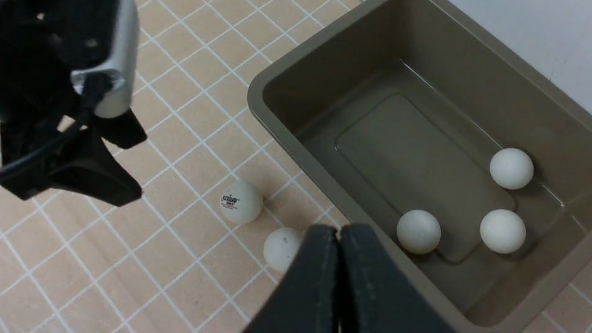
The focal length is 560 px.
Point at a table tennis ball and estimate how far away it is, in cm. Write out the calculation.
Pixel: (504, 232)
Edges: (487, 246), (518, 216)
Size in the image = √((518 − 487)² + (246 − 216)²) = 43 px
Actual size ≈ 3.9 cm
Distance = focal length × actual size ÷ size in the image = 560 × 3.9 ÷ 43 = 50.8 cm
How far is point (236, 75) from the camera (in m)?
0.62
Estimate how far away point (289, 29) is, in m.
0.66
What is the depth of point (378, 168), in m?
0.57
